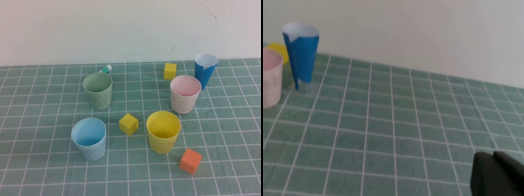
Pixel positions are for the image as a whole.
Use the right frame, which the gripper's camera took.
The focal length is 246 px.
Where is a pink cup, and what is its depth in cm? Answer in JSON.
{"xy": [271, 81], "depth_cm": 38.5}
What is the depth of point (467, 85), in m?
0.633
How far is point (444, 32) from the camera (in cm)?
58.0
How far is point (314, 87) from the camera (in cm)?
49.6
